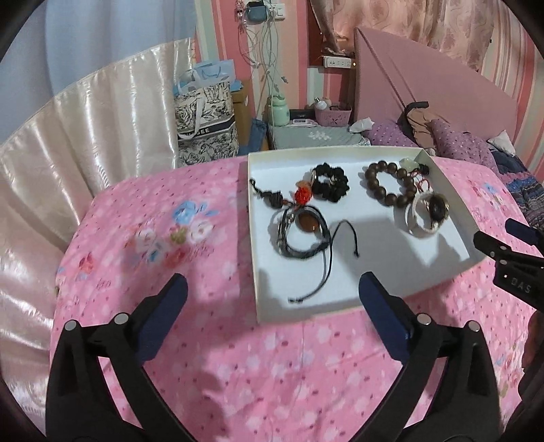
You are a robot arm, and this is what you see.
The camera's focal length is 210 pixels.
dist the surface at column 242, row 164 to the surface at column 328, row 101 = 92.4 centimeters
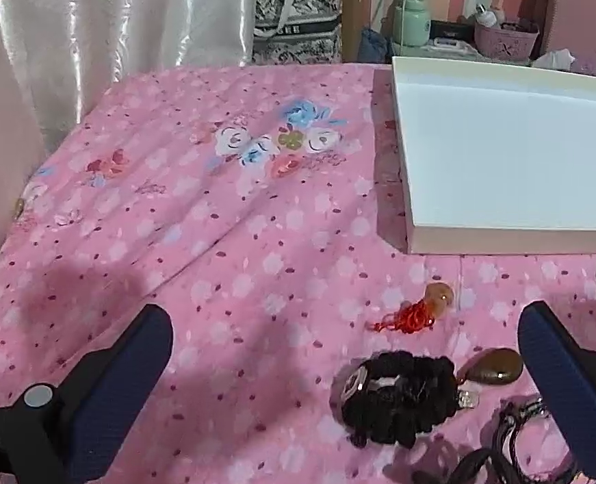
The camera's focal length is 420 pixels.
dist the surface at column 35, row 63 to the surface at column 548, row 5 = 123.5 centimeters
